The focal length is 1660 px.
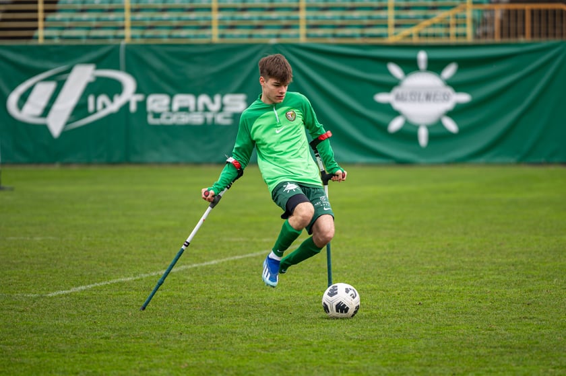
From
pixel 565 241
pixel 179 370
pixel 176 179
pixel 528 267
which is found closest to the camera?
pixel 179 370

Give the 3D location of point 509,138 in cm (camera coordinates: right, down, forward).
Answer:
(525, -114, 3866)

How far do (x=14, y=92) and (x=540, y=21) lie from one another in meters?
13.4

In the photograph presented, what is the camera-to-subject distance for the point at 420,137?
38906 millimetres

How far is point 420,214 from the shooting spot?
76.8ft

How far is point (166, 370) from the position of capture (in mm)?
8633

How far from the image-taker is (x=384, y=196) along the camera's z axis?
2808 cm

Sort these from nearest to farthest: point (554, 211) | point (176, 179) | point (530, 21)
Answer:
point (554, 211), point (176, 179), point (530, 21)

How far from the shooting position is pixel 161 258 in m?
16.5

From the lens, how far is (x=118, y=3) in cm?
4991

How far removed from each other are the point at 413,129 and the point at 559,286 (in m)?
25.7

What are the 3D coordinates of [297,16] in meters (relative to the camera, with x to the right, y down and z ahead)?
(0.41, -4.87, 47.16)

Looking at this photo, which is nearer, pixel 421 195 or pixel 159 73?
pixel 421 195

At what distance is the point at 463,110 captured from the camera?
127 ft

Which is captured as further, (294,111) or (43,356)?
(294,111)

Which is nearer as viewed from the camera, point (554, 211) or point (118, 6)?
point (554, 211)

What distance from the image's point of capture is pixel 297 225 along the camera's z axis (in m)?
11.9

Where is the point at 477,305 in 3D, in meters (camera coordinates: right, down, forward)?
(1.38, 0.84, 11.82)

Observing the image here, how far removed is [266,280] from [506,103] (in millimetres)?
26835

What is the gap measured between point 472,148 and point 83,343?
97.1 ft

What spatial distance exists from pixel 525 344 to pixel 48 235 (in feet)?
35.9

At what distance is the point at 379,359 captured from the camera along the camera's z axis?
9.03 metres

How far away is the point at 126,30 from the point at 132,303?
3118cm
